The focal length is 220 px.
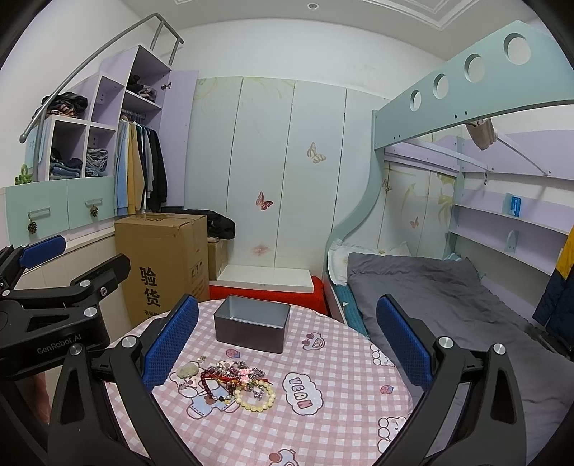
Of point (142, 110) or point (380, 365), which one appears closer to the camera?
point (380, 365)

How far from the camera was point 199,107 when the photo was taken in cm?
140.2

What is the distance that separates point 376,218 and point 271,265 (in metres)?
0.872

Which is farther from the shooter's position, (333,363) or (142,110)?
(142,110)

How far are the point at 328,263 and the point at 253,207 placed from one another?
26.18 inches

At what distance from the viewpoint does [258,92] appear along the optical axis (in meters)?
1.392

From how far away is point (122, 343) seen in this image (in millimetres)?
59

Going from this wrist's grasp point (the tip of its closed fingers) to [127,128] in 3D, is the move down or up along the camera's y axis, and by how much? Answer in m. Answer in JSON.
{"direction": "up", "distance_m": 0.647}

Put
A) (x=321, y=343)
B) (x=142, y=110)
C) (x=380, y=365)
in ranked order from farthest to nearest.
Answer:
(x=142, y=110)
(x=321, y=343)
(x=380, y=365)

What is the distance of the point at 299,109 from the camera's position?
1.424 meters

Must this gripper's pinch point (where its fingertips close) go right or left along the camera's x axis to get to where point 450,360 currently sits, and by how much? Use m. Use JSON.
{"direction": "right", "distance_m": 0.057}

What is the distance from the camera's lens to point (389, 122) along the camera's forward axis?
1152 millimetres

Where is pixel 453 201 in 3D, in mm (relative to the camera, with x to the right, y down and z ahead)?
(1465, -273, 1530)

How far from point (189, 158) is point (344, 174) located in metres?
1.153

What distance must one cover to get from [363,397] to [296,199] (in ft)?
4.555

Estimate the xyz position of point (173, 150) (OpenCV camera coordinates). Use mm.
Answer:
(-831, -606, 1401)

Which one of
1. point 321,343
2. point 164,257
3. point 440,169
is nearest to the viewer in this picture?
point 321,343

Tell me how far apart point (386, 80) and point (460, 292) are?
1659 mm

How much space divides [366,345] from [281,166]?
1322mm

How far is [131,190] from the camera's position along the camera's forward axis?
40.91 inches

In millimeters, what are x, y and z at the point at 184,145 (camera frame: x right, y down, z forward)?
(-742, -643, 1418)

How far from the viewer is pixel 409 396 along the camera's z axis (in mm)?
265

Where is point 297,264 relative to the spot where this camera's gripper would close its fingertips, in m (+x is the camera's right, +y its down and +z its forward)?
(0.082, 0.198, 1.543)

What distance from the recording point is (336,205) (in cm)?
157.4

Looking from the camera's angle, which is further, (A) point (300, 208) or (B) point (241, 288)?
(A) point (300, 208)

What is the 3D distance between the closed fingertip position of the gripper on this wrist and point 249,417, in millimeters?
265

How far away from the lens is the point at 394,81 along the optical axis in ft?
4.446
